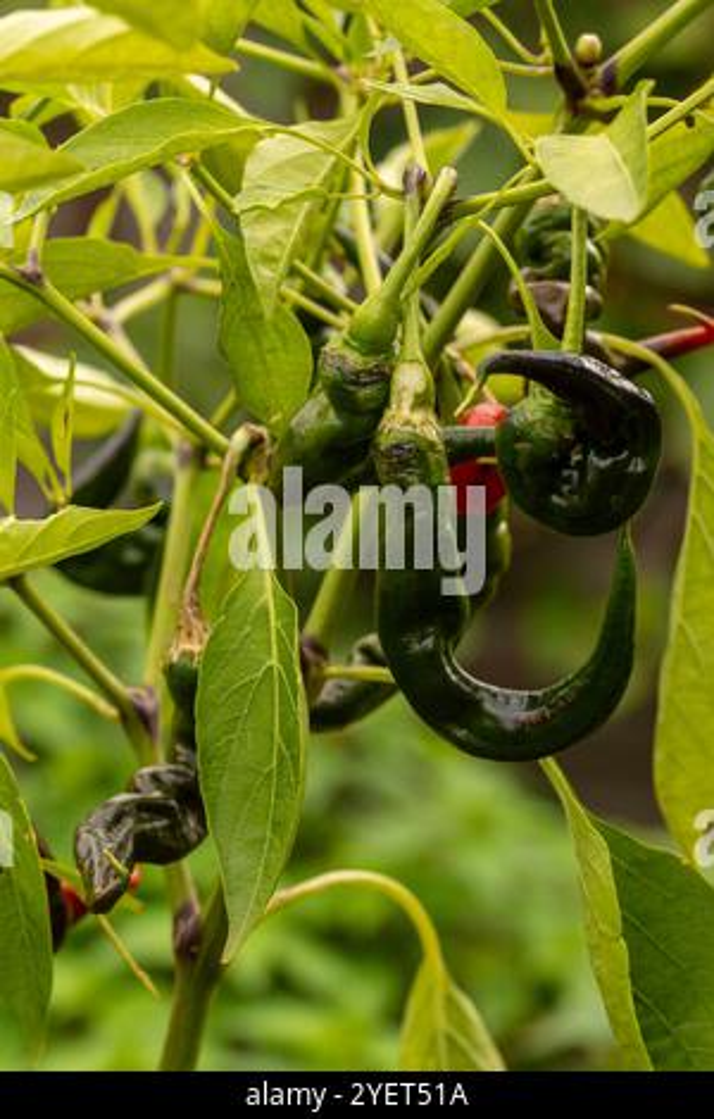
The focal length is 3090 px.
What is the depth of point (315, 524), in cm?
64.9
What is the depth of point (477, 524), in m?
0.650
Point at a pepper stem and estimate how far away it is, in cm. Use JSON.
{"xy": [389, 296], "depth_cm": 59.5}
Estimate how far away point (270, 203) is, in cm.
58.4
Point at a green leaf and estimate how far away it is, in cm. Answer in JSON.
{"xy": [251, 746], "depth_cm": 59.7}
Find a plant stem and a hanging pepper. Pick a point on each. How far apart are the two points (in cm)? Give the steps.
Plant stem: at (172, 565), depth ≈ 71.9 cm
Hanging pepper: at (446, 617), depth ≈ 60.6 cm
Gap in the image plane ≈ 6.1 cm
Depth gap = 71.9 − 60.6 = 11.3 cm
Total distance = √(gap in the image plane² + depth gap²) = √(6.1² + 11.3²) = 12.8 cm
